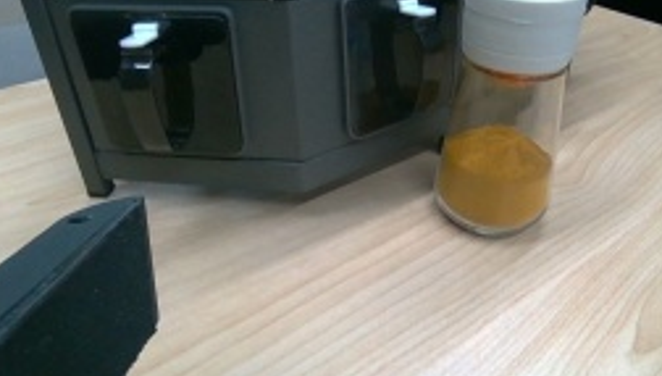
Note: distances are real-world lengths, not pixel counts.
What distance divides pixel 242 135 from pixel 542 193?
0.176 metres

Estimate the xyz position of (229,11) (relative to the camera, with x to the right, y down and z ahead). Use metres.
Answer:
(-0.050, -0.088, 0.288)

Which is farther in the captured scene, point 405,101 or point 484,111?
point 405,101

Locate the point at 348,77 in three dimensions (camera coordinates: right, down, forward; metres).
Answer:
(0.010, -0.062, 0.321)

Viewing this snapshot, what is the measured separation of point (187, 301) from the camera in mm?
306

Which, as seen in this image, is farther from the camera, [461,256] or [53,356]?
[461,256]

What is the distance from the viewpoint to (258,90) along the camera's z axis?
313 millimetres

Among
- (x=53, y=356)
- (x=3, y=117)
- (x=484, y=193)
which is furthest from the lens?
(x=3, y=117)

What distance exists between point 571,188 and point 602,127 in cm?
10.1

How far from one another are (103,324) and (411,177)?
32.6 cm

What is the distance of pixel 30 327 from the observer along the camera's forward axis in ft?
0.214

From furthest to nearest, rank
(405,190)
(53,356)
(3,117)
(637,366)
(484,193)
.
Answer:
(3,117) > (405,190) > (484,193) > (637,366) > (53,356)

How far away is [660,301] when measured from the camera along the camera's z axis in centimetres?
29.7

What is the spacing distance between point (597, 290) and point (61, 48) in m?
0.324

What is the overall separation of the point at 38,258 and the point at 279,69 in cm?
23.9

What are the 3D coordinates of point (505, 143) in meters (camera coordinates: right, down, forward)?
(0.095, -0.024, 0.304)

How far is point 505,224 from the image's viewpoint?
0.330 m

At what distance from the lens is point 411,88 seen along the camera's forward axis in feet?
1.156

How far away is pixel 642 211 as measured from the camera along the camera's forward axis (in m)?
0.361

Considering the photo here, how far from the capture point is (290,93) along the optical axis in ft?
1.017

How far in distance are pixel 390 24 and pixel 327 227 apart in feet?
0.413

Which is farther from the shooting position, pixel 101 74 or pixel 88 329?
pixel 101 74

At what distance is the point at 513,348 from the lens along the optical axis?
0.902ft
